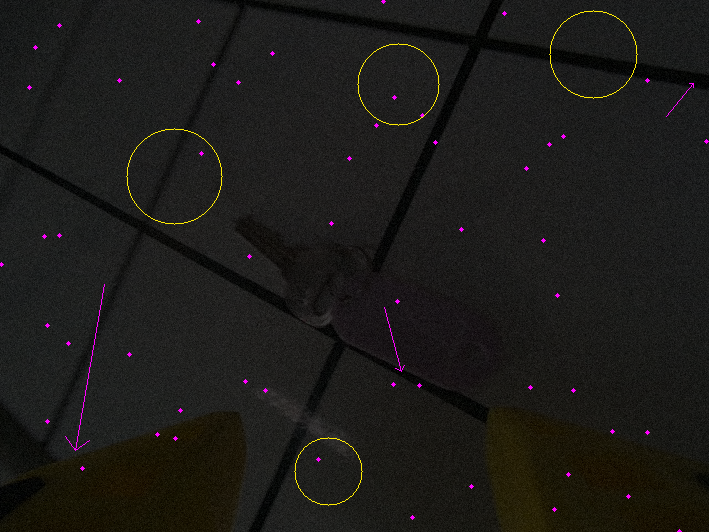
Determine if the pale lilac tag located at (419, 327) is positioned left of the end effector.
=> No
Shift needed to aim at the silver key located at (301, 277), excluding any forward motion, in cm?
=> Left 1.9 cm, up 0.8 cm
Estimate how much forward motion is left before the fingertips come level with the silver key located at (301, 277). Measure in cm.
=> 5.6 cm
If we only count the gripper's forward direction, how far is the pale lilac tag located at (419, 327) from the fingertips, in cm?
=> 3.3 cm
